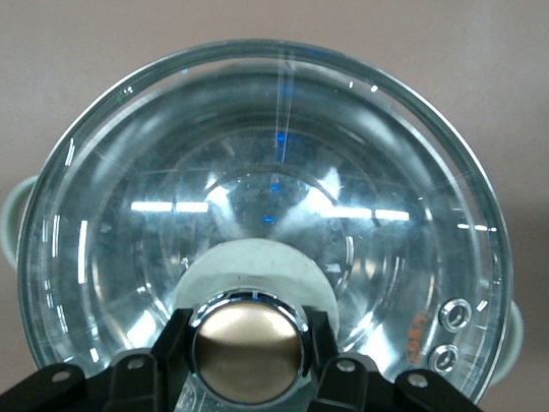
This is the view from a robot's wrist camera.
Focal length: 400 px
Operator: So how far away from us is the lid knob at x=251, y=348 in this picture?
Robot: 14.3 centimeters
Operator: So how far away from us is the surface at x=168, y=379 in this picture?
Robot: 12.5 centimeters
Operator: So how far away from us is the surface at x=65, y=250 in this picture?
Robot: 20.7 centimeters
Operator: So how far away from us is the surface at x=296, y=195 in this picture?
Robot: 22.1 centimeters
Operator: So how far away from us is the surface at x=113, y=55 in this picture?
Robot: 33.0 centimeters
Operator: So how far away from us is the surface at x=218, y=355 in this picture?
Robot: 14.2 centimeters
